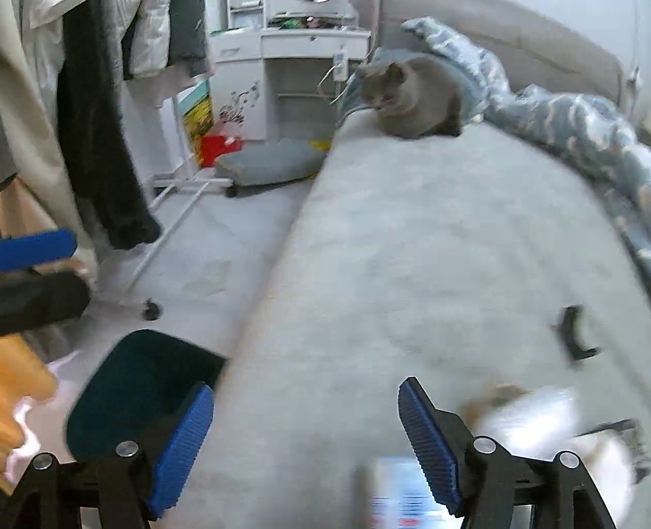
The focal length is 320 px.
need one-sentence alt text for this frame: A grey cat sits at the far end of a bed in a bedroom, with clothes hanging on a rack to the left and gripper fingers in the foreground.
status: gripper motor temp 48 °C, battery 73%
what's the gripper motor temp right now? The gripper motor is at 48 °C.
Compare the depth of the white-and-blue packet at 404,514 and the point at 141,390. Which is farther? The point at 141,390.
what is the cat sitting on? on the bed
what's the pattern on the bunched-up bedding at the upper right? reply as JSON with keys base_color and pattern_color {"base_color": "blue", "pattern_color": "white"}
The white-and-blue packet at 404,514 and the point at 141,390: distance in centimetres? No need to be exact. 37 cm.
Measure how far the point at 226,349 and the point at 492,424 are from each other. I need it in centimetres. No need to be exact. 67 cm.
